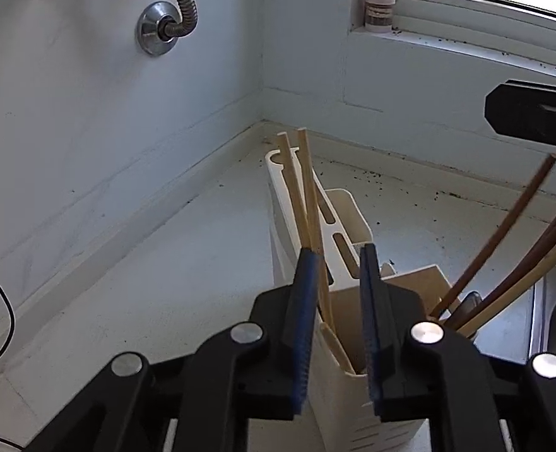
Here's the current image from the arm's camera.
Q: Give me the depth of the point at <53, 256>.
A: About 385 mm
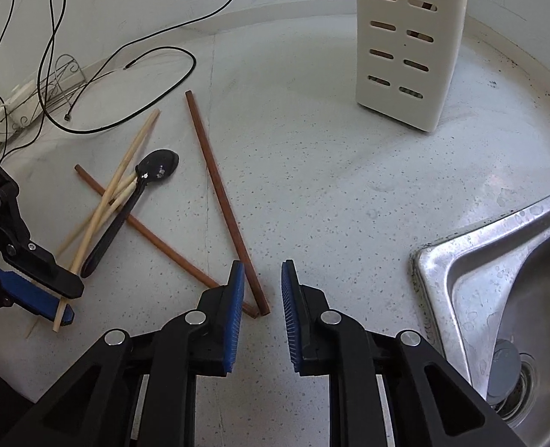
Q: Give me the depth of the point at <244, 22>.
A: About 383 mm
